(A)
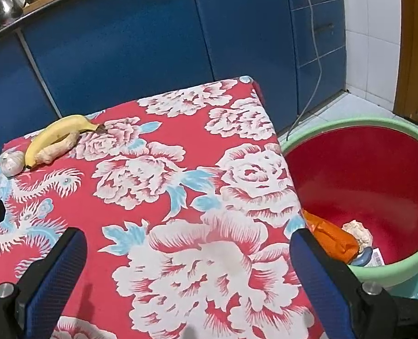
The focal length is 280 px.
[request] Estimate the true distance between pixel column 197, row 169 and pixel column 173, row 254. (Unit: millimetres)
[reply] 117
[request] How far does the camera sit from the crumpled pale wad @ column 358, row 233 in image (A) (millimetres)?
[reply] 454
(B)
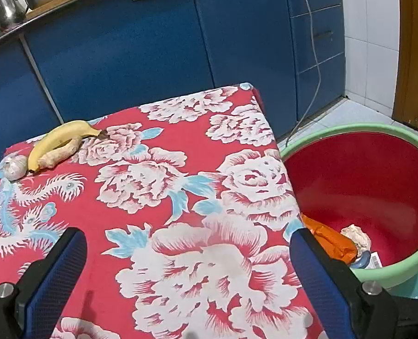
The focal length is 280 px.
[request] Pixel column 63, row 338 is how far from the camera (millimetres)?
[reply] 209
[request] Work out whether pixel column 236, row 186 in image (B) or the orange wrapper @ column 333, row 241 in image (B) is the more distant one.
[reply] orange wrapper @ column 333, row 241 in image (B)
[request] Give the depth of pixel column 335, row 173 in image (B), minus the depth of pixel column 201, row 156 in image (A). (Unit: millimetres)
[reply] 72
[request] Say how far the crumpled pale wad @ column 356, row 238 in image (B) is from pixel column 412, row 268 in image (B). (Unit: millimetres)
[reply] 258
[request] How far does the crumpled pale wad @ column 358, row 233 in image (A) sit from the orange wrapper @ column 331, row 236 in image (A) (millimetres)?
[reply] 78
